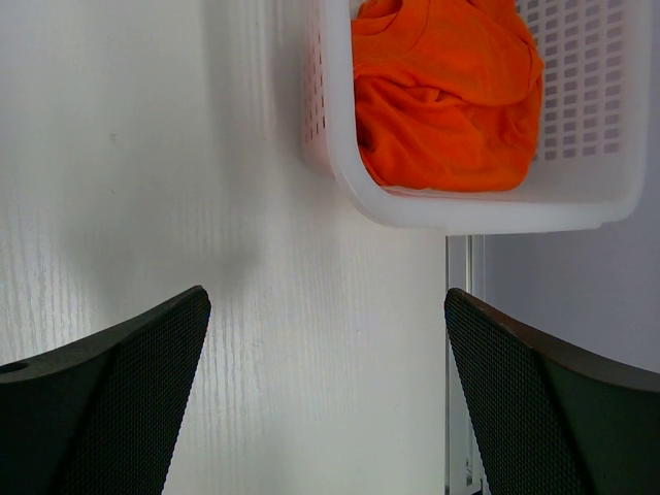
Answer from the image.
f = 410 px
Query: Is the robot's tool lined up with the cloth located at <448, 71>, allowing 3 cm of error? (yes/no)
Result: no
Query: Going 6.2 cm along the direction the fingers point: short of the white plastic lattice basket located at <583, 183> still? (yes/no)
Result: yes
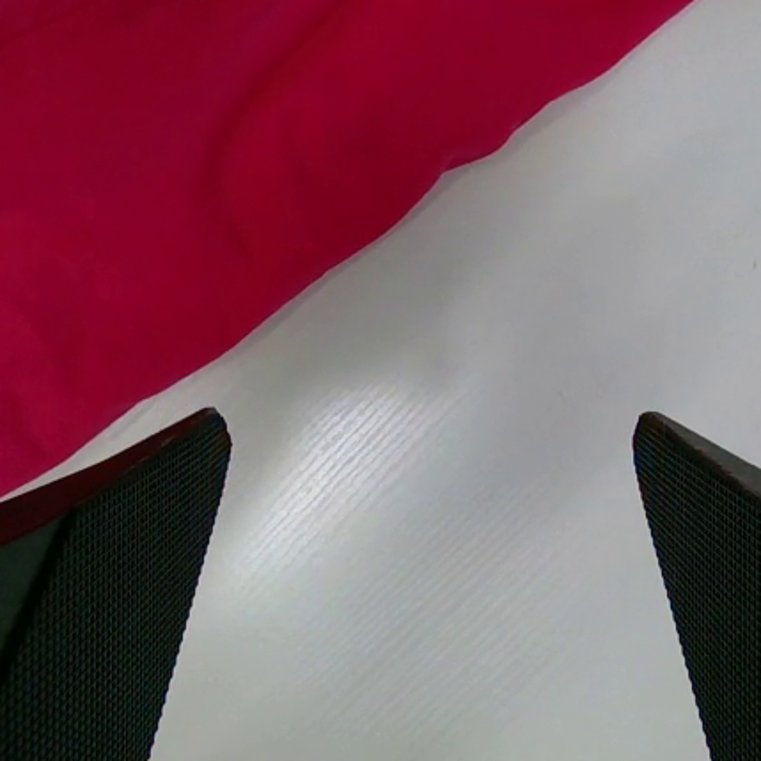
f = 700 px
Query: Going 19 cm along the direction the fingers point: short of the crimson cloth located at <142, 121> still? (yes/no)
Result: no
